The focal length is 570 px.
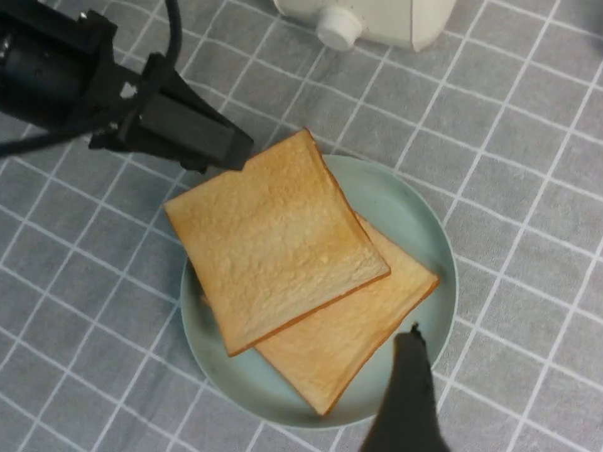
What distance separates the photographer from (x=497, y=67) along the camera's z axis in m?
0.421

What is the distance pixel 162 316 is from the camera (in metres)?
0.420

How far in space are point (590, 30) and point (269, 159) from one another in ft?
0.842

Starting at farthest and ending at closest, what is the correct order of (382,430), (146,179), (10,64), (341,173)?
(146,179) → (341,173) → (10,64) → (382,430)

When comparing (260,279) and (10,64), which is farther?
(260,279)

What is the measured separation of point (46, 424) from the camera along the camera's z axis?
415 mm

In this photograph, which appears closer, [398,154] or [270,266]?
[270,266]

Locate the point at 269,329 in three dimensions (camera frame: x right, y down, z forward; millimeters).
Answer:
(-21, 66, 362)

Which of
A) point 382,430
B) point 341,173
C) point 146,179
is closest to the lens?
point 382,430

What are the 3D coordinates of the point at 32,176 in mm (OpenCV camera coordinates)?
(-217, -40, 477)

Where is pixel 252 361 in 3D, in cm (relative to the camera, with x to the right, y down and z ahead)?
(-3.3, 9.3, 39.2)

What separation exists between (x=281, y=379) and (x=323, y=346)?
1.57 inches

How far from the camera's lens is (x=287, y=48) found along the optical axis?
1.524ft

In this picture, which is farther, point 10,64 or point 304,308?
point 304,308

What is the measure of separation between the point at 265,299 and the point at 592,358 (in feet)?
0.690

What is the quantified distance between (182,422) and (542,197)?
11.47 inches

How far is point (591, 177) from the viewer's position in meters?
0.383

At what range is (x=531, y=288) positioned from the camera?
0.369 m

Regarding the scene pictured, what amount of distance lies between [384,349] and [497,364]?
7.3 cm

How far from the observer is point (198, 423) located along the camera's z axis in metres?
0.391

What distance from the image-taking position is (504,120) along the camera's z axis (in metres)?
0.407

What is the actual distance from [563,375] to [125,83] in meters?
0.306

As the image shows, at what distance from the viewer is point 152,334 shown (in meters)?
0.417
